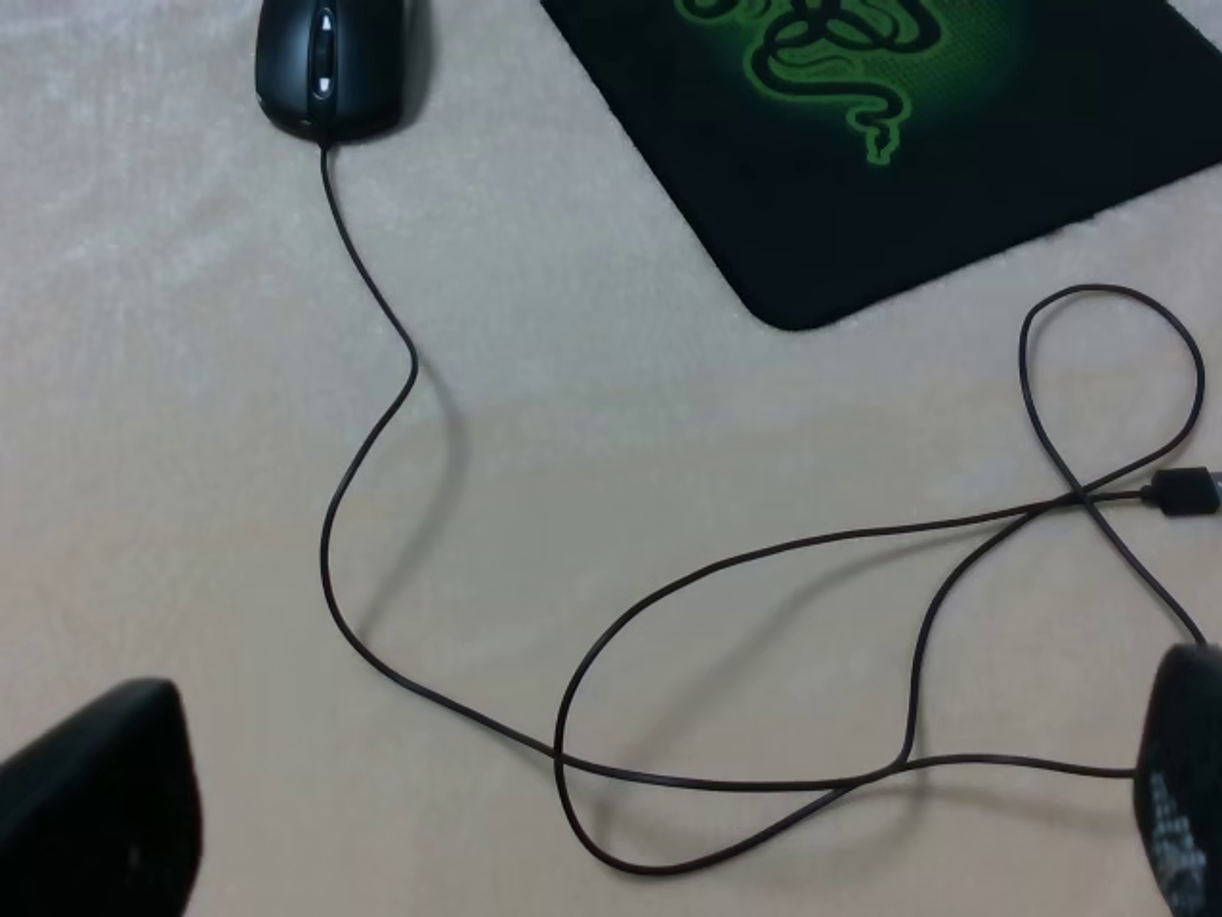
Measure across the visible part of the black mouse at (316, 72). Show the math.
Actual span ≈ 5.7 cm
Endpoints: (256, 72), (403, 72)
Span in the image = 403 - 256 = 147 px
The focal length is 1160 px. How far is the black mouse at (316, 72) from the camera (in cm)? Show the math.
Depth = focal length · actual span / span in the image = 1160 · 5.7 / 147 = 45.0 cm
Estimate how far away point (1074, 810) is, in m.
0.333
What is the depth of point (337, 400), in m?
0.401
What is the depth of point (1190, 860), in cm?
10.2
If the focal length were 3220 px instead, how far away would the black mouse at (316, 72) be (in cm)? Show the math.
Depth = focal length · actual span / span in the image = 3220 · 5.7 / 147 = 124.9 cm
